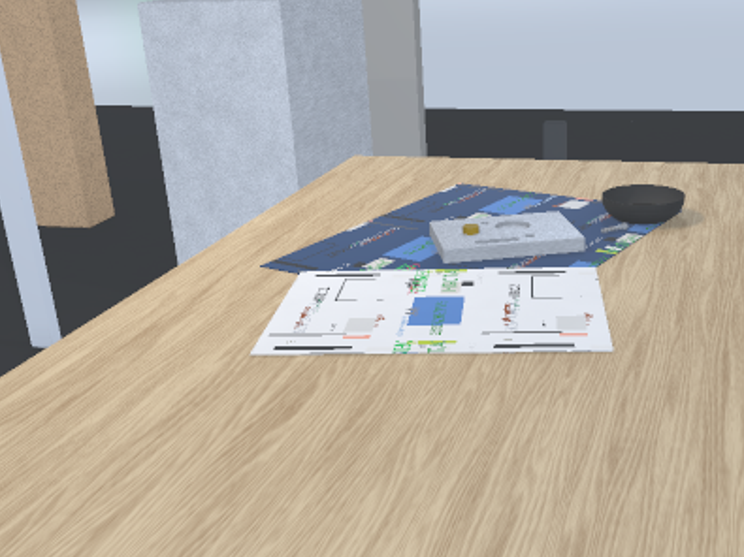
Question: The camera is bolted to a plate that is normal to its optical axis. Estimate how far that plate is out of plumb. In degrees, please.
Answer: Roughly 19 degrees

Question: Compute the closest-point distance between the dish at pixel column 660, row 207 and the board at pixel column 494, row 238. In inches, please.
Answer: Roughly 2 in

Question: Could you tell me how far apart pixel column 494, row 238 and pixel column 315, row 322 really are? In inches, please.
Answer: Roughly 10 in

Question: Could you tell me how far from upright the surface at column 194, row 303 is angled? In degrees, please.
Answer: Roughly 90 degrees

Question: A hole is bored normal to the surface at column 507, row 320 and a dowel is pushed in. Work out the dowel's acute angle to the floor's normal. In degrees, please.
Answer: Roughly 0 degrees

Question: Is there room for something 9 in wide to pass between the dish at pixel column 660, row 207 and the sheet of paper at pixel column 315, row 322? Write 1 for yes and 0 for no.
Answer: 0

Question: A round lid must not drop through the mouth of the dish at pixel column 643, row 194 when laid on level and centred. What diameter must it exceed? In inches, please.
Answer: Roughly 4 in

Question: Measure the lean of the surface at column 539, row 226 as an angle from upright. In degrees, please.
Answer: Roughly 89 degrees

